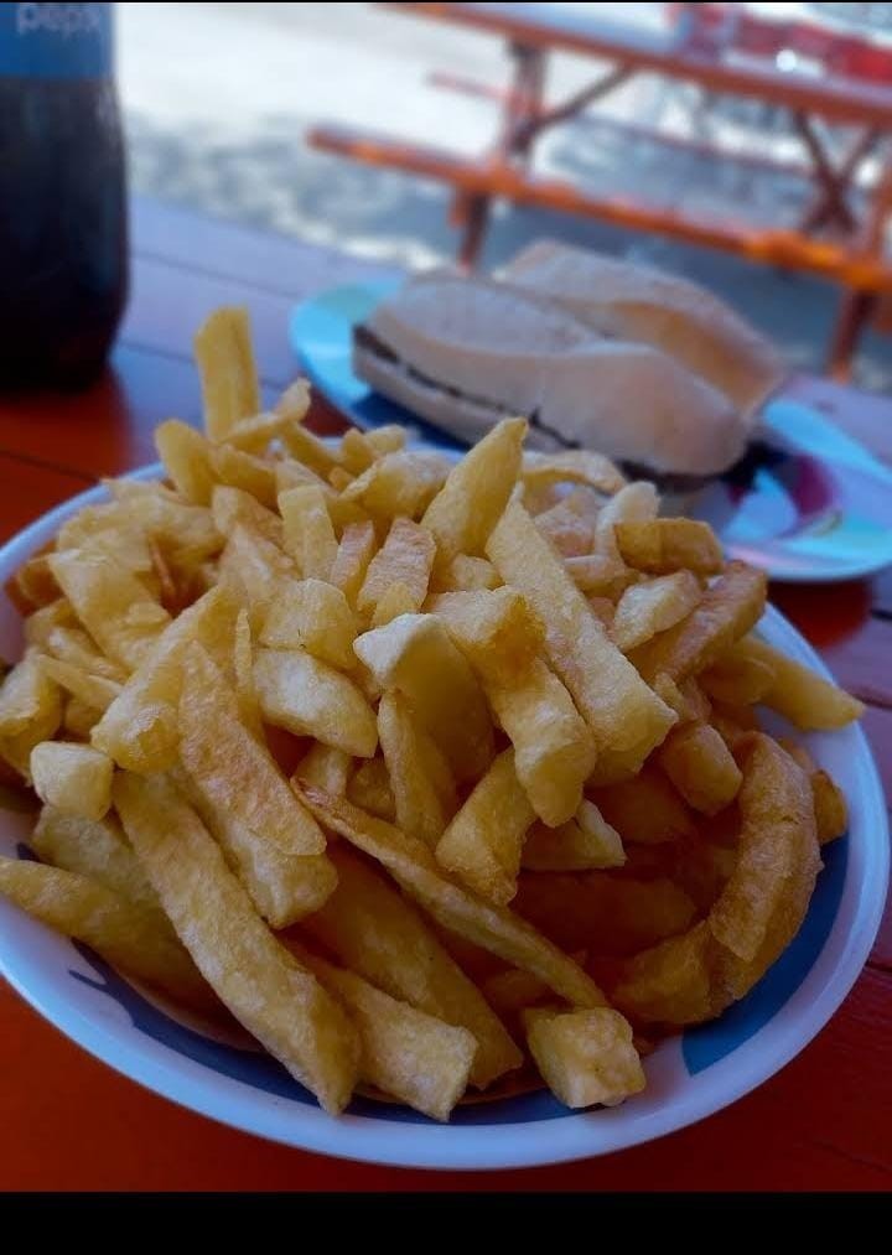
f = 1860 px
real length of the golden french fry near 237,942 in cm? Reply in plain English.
Measured along its longest side, the golden french fry near 237,942 is about 9.5 cm.

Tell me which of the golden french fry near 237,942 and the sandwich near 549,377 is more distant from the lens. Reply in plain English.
Given the golden french fry near 237,942 and the sandwich near 549,377, the farther one from the lens is the sandwich.

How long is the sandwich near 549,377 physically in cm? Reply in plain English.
The longest side of the sandwich near 549,377 is approximately 14.6 cm.

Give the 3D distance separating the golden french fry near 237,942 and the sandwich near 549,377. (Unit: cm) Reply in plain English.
Between the golden french fry near 237,942 and the sandwich near 549,377, the distance is 29.1 cm.

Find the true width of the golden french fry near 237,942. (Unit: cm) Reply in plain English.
For the golden french fry near 237,942, the width is 1.9 cm.

